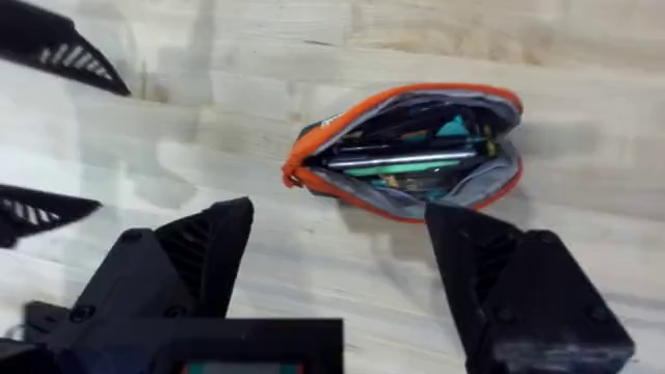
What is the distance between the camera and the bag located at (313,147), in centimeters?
About 33.9 cm from the camera.
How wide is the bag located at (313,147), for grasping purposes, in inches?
roughly 4.4 in
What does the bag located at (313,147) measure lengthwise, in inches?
8.5 in.
